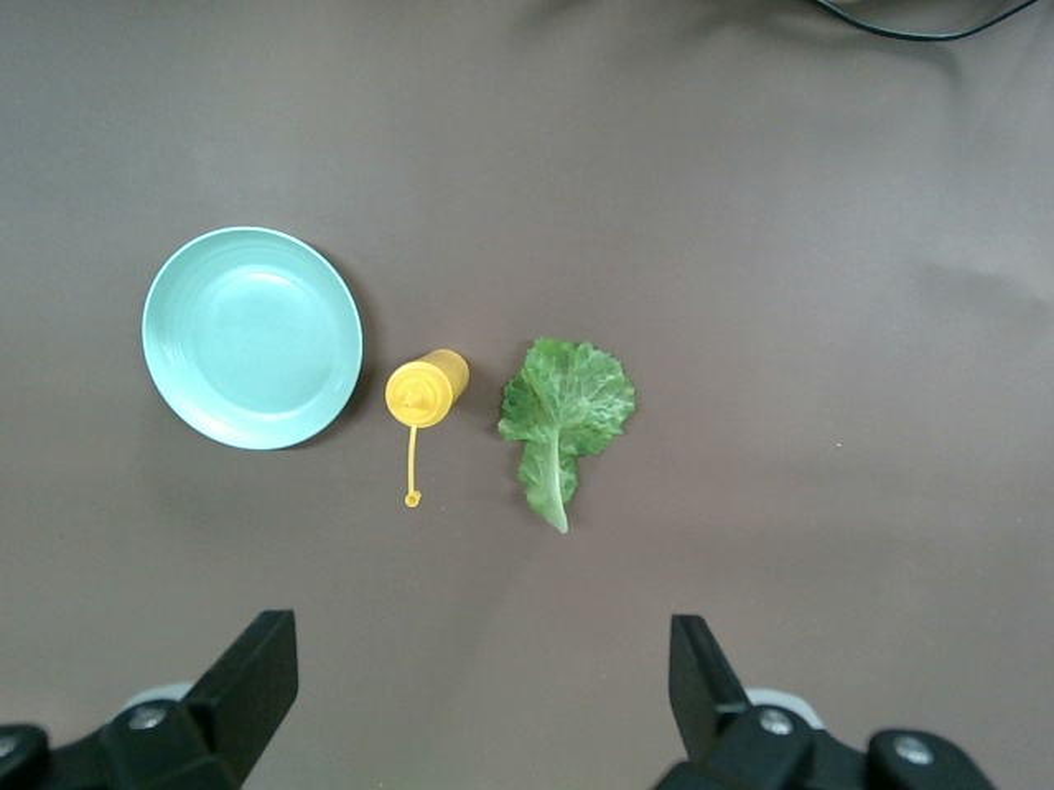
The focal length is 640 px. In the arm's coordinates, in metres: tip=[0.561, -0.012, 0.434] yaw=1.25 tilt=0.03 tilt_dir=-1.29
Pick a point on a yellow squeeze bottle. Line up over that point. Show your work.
Yellow squeeze bottle: at (427, 390)
Going straight down, the gripper lands at: (524, 401)
Gap right in the picture ≈ -0.065 m
Gap up in the picture ≈ 0.028 m
Picture right, in the arm's axes = (cos(yaw), sin(yaw)) = (cos(1.25), sin(1.25)) = (0.315, 0.949)
Picture up, in the arm's axes = (-sin(yaw), cos(yaw)) = (-0.949, 0.315)
Move = gap right × picture right + gap up × picture up = -0.065 × (0.315, 0.949) + 0.028 × (-0.949, 0.315) = (-0.047, -0.053) m
New position = tip + move = (0.561, -0.012) + (-0.047, -0.053) = (0.514, -0.065) m
Distance to move = √((-0.047)² + (-0.053)²) = 0.071 m
Already lined up (within 0.02 m)? 0.071 ≥ 0.02, so no
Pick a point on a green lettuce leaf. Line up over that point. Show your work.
Green lettuce leaf: at (567, 412)
Going straight down, the gripper lands at: (524, 401)
Gap right in the picture ≈ 0.039 m
Gap up in the picture ≈ -0.008 m
Picture right, in the arm's axes = (cos(yaw), sin(yaw)) = (cos(1.25), sin(1.25)) = (0.315, 0.949)
Picture up, in the arm's axes = (-sin(yaw), cos(yaw)) = (-0.949, 0.315)
Move = gap right × picture right + gap up × picture up = 0.039 × (0.315, 0.949) + (-0.008) × (-0.949, 0.315) = (0.020, 0.034) m
New position = tip + move = (0.561, -0.012) + (0.020, 0.034) = (0.581, 0.022) m
Distance to move = √(0.020² + 0.034²) = 0.039 m
Already lined up (within 0.02 m)? 0.039 ≥ 0.02, so no
